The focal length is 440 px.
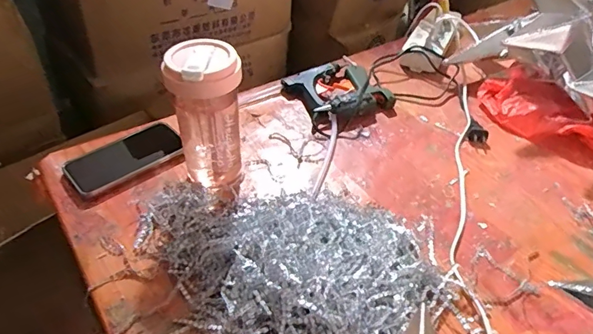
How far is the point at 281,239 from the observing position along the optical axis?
1.433 feet

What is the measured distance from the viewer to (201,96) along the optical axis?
46.6 centimetres

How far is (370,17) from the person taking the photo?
2.02 metres

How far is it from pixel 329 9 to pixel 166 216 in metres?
1.65

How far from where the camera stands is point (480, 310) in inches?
17.43

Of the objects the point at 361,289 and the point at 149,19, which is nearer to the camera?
the point at 361,289

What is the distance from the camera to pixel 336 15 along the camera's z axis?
1955mm

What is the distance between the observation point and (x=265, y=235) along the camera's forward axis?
1.452 ft

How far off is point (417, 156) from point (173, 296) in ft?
1.23

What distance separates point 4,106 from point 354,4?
4.648 ft

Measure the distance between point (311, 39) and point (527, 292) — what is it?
5.547 ft

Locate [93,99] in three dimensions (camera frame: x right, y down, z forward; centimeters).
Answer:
(-71.5, -23.7, 155.7)

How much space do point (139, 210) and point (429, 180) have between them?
37.2cm

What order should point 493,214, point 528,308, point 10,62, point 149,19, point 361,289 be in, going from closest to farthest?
point 361,289
point 528,308
point 493,214
point 10,62
point 149,19

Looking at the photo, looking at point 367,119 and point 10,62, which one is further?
point 10,62

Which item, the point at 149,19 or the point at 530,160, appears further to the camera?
the point at 149,19

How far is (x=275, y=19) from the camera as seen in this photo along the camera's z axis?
6.132 feet

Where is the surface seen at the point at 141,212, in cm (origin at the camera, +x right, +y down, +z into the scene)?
(-18.5, 5.5, 52.9)

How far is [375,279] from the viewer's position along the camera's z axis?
1.371 feet

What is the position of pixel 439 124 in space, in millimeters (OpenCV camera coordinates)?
(221, -65, 684)

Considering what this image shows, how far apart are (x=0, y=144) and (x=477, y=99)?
1.18 m

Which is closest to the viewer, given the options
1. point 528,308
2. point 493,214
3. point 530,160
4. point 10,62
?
point 528,308

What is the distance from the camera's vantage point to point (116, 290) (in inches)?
18.08
